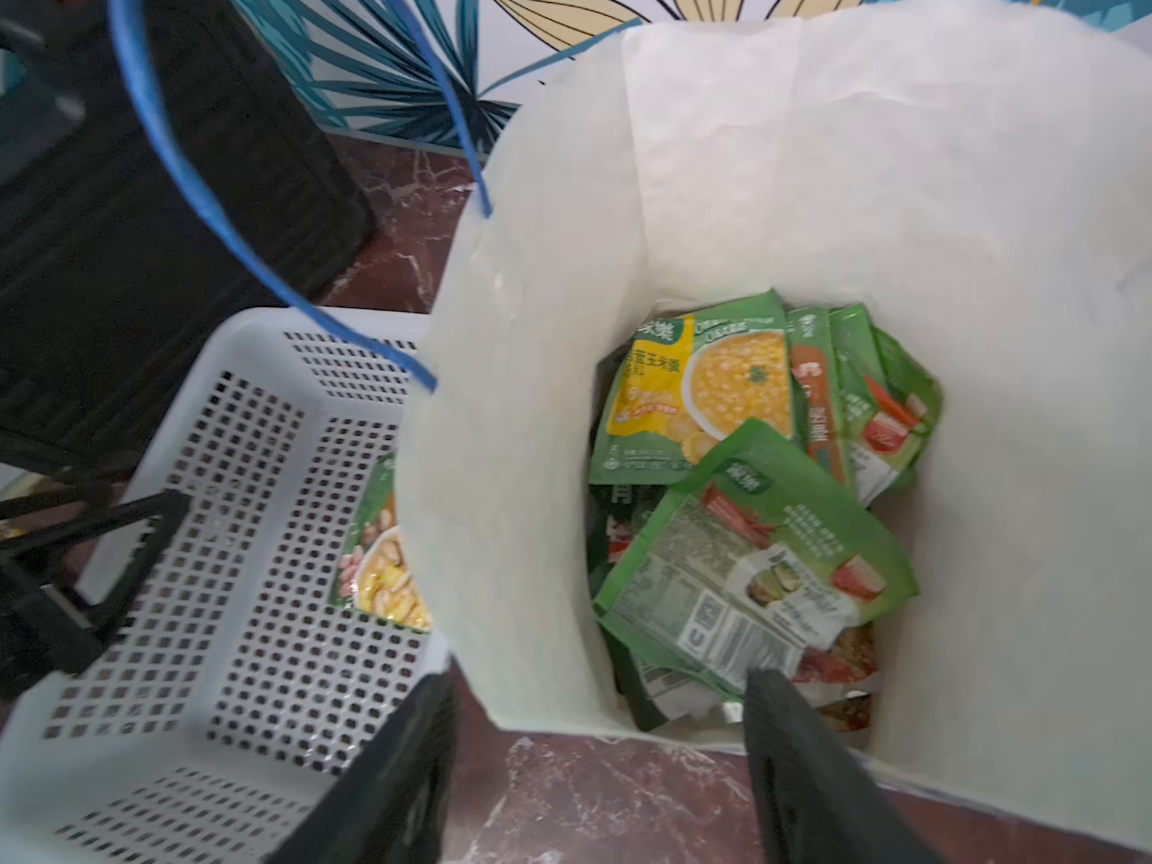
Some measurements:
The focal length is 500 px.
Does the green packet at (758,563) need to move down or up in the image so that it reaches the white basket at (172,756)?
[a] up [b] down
[b] down
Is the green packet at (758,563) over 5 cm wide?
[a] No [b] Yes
[b] Yes
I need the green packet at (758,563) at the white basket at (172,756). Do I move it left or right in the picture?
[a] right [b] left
[b] left
